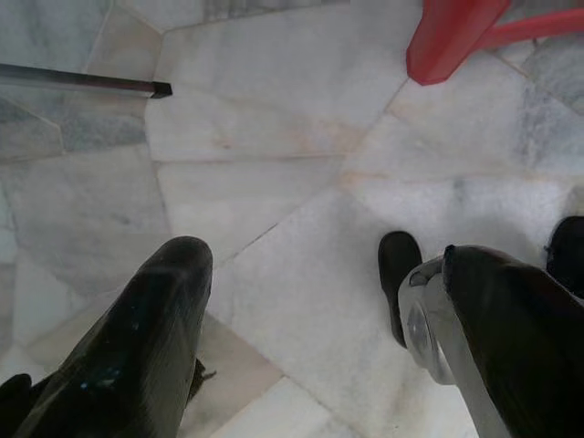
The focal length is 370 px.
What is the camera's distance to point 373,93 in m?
0.624

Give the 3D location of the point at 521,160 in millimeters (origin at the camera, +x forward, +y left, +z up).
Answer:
(605, -366, 93)

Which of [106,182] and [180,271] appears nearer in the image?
[180,271]

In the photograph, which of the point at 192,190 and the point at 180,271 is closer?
the point at 180,271

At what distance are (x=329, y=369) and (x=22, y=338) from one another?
60.6 cm

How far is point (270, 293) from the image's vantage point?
2.153 feet

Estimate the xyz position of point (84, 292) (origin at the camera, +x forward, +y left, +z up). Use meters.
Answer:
(0.705, 0.410, -0.145)

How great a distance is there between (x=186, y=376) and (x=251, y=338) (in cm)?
61.2

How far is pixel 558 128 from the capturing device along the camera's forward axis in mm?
598

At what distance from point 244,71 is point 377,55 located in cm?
23.0

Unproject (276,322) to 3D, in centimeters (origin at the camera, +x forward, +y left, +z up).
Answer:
(65.6, 3.7, -18.7)

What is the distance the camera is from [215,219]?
0.665m

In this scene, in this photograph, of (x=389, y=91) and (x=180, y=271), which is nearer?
(x=180, y=271)

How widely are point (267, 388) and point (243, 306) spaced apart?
15.4 centimetres

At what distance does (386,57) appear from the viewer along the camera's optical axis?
0.618 metres

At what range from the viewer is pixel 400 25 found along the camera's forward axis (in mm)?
613

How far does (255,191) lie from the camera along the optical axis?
65.5 centimetres

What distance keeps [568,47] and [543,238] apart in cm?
30.6

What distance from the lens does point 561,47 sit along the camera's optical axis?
0.590 m

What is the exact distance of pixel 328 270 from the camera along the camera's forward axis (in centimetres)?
64.3

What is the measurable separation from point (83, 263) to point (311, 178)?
1.525 ft
